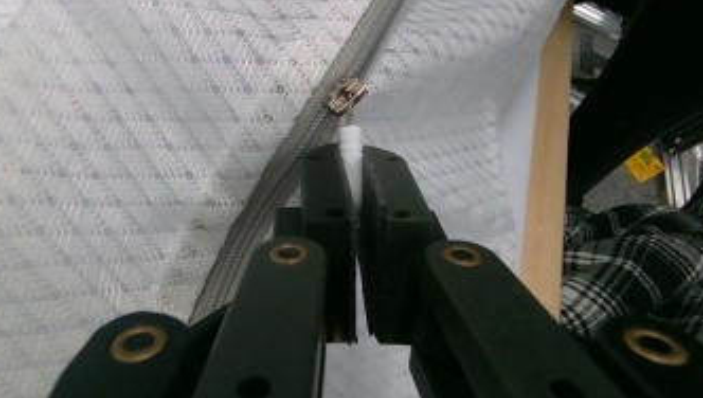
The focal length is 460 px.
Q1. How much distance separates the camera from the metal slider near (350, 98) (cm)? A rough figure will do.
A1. 14 centimeters

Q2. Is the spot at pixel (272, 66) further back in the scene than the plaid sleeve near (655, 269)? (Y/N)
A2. N

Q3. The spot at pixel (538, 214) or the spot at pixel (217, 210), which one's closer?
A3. the spot at pixel (217, 210)

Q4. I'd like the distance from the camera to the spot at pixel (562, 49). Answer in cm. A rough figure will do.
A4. 27 centimeters

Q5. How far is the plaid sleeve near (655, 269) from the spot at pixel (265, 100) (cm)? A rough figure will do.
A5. 24 centimeters

